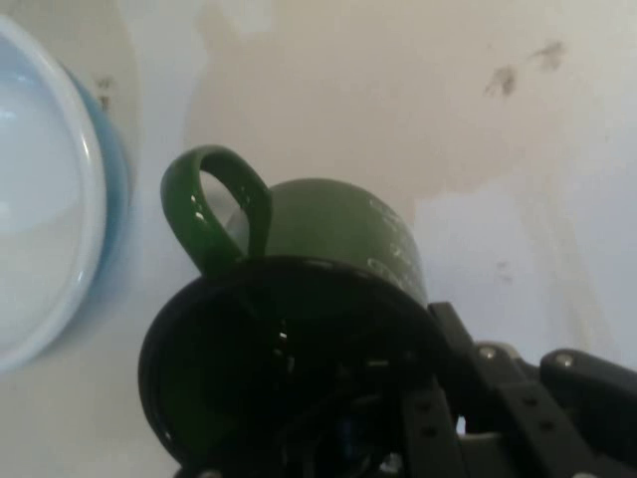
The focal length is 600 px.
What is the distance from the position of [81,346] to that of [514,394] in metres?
0.238

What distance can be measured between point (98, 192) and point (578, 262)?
7.60 inches

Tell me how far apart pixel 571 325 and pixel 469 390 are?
141 millimetres

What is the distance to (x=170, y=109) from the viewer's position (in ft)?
0.896

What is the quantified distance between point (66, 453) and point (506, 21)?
0.288m

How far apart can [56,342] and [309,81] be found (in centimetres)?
17.6

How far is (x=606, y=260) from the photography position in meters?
0.252

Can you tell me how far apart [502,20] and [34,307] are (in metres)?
0.244

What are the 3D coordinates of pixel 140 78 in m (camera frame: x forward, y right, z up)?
(0.273, -0.080, 0.072)

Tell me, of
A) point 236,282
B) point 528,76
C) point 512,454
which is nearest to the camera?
point 512,454

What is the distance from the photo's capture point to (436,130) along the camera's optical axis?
256 millimetres

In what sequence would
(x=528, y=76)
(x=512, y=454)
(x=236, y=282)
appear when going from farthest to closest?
(x=528, y=76) > (x=236, y=282) > (x=512, y=454)

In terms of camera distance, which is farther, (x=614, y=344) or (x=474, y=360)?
(x=614, y=344)

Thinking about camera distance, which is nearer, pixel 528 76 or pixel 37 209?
pixel 528 76

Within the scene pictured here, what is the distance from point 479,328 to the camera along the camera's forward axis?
26.4 centimetres

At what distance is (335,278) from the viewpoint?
13.8 cm

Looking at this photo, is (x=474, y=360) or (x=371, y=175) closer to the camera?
(x=474, y=360)

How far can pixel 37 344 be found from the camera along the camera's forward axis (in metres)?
0.214

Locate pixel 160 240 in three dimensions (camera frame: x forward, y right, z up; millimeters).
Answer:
(282, -74, -1)

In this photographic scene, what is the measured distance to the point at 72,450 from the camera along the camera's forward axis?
0.304m

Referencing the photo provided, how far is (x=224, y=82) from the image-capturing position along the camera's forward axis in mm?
267

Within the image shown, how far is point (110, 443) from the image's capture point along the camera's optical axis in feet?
0.984

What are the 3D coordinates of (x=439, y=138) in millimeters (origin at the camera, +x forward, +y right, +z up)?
(256, 51, 42)
